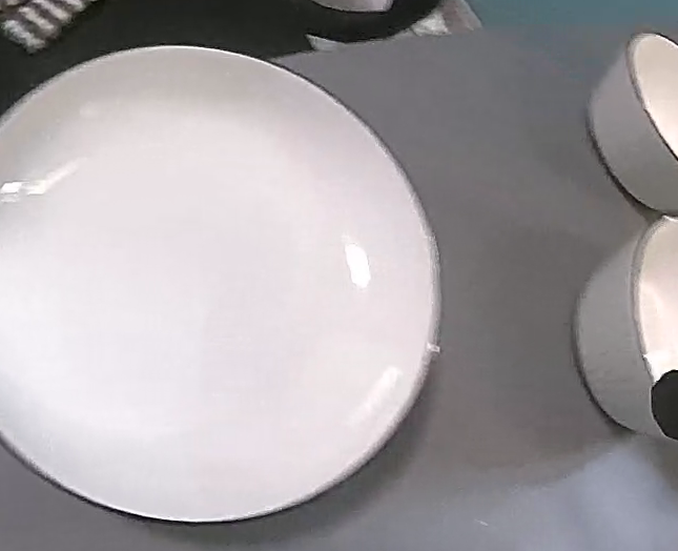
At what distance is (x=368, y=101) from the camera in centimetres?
29.6

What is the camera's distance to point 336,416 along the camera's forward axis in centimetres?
21.8

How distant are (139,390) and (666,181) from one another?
281mm

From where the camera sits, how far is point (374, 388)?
222 millimetres

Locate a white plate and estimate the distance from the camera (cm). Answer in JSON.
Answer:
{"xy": [187, 284], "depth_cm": 22.9}

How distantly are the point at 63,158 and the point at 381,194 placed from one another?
0.12 metres

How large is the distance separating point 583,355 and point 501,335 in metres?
0.04

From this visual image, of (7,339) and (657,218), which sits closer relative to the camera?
(7,339)

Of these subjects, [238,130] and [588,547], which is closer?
[238,130]

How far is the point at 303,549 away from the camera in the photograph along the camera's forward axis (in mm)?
227

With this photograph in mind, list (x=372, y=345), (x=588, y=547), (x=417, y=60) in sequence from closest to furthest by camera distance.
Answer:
(x=372, y=345) < (x=588, y=547) < (x=417, y=60)

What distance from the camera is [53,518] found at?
199mm

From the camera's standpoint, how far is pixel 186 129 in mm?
226

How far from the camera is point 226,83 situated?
0.747 ft

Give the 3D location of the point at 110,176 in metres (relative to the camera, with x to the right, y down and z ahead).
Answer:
(-0.080, -0.038, 0.219)

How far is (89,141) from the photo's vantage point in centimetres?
21.3

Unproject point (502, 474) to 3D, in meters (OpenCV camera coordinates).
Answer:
(0.074, 0.083, 0.265)

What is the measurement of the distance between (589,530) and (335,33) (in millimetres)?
432

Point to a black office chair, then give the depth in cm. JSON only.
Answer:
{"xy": [52, 60], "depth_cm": 48.5}
